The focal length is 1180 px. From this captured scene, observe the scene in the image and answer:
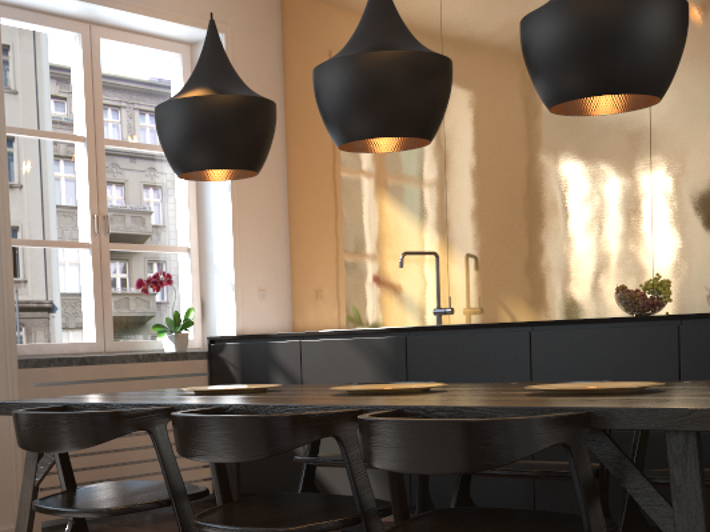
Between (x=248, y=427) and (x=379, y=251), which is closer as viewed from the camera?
(x=248, y=427)

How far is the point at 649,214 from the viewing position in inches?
214

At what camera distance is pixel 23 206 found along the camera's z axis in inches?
2050

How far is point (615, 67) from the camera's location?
300cm

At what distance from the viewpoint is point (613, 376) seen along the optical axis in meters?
4.74

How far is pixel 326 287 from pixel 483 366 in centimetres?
166

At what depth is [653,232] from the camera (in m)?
5.42

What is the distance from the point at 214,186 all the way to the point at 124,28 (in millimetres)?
932

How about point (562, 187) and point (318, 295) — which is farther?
point (318, 295)

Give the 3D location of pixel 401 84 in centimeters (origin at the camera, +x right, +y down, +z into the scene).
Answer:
(12, -50, 341)

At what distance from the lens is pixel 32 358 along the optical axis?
5.59 m

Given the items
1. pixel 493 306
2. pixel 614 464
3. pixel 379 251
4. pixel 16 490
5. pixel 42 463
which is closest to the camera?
pixel 614 464

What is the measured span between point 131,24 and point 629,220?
2.66m

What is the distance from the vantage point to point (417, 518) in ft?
9.27

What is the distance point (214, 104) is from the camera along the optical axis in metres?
3.84

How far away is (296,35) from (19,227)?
155ft

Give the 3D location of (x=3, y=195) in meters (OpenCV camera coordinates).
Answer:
(-1.57, -0.32, 5.23)

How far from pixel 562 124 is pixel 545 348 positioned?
50.2 inches

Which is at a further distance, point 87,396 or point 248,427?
point 87,396

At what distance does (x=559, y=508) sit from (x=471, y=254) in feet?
5.15

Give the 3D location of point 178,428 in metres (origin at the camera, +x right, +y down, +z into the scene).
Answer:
(-0.44, 0.41, 2.92)

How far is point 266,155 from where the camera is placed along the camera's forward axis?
4.01m

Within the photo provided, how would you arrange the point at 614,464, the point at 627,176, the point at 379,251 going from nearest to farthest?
the point at 614,464, the point at 627,176, the point at 379,251
